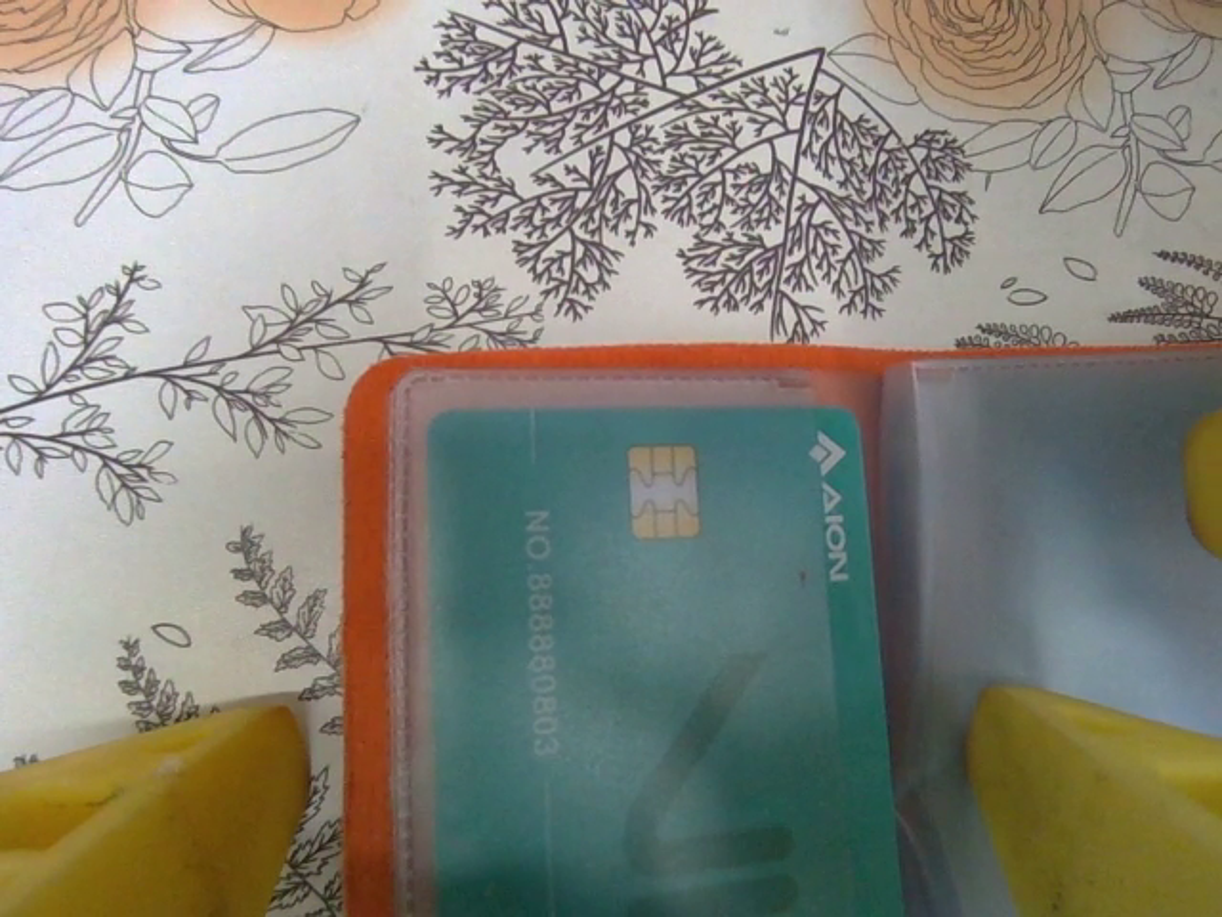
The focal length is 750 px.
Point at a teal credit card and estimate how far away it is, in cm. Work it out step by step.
Pixel: (659, 726)
Edges: (430, 662), (879, 662)
Size in pixels = 879 - 430 = 449 px
True size ~ 5.2 cm
Distance from the camera = focal length * true size / size in pixels = 750 * 5.2 / 449 = 8.7 cm
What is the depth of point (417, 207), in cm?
10.7
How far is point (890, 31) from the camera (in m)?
0.117
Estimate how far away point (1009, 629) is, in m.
0.095
